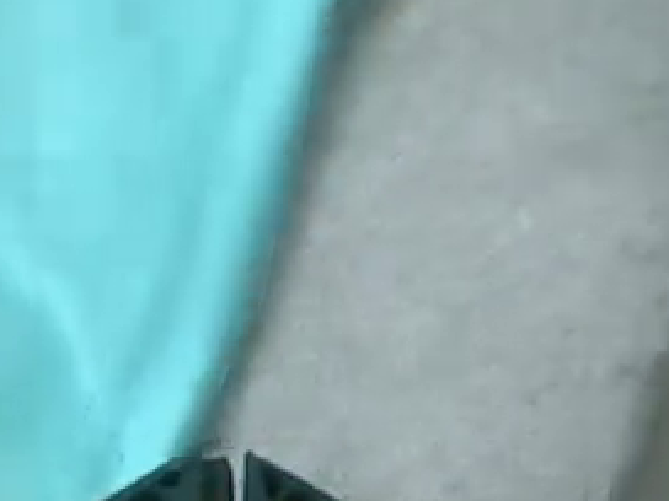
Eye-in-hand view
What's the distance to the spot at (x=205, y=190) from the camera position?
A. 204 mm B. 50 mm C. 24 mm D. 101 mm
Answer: A
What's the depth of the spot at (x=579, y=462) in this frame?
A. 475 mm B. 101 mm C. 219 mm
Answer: C
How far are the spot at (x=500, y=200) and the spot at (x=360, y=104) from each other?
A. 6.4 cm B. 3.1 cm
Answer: B
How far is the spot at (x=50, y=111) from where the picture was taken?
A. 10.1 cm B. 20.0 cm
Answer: B
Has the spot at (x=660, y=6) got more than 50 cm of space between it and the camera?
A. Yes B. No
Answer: B
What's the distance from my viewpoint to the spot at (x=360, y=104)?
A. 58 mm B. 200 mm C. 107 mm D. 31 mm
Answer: B
